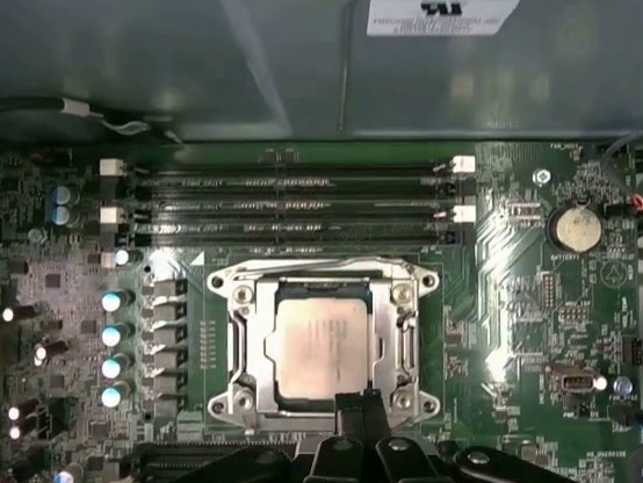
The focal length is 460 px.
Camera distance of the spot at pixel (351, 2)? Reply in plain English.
Maybe 92 mm.

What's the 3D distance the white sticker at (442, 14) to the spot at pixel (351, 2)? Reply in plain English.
Approximately 20 mm.

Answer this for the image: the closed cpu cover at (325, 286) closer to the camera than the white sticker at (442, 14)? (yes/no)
no

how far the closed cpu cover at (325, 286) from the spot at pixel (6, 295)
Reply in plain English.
The distance is about 144 mm.

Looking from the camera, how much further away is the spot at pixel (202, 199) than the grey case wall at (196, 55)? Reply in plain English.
83 mm behind.

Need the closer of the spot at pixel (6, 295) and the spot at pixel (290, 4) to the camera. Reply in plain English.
That would be the spot at pixel (290, 4).

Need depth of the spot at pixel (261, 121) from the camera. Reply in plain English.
Depth: 184 mm.

